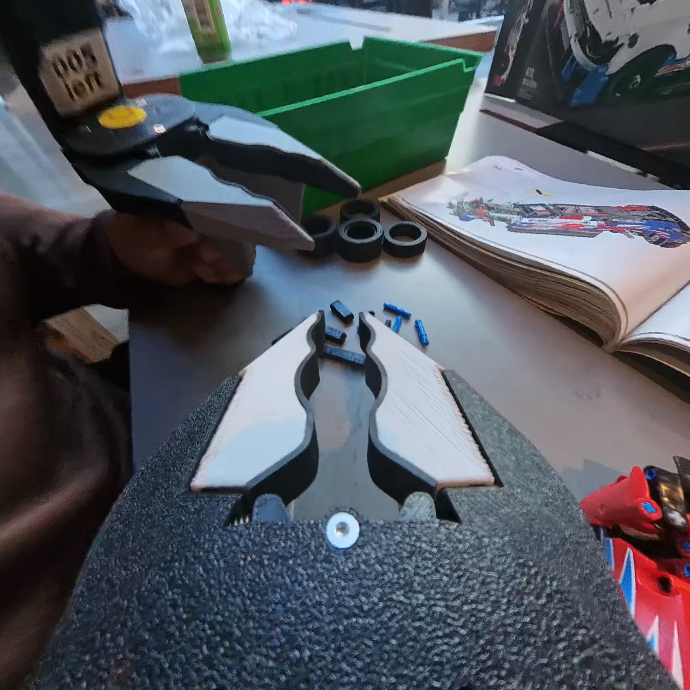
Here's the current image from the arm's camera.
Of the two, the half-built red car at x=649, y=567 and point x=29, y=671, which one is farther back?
point x=29, y=671
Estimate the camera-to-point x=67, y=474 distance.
roughly 0.168 m
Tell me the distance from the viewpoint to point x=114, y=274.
roughly 0.252 m
